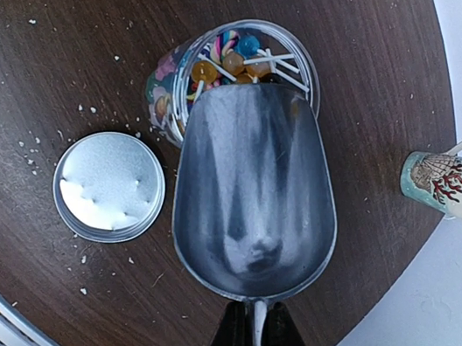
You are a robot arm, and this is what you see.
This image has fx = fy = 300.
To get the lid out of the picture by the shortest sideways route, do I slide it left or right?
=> left
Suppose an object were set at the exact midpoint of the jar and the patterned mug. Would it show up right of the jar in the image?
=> yes
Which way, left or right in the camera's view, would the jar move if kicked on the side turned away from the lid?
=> left
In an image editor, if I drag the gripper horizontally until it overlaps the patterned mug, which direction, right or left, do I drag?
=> right
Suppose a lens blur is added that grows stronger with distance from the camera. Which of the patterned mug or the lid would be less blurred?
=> the lid
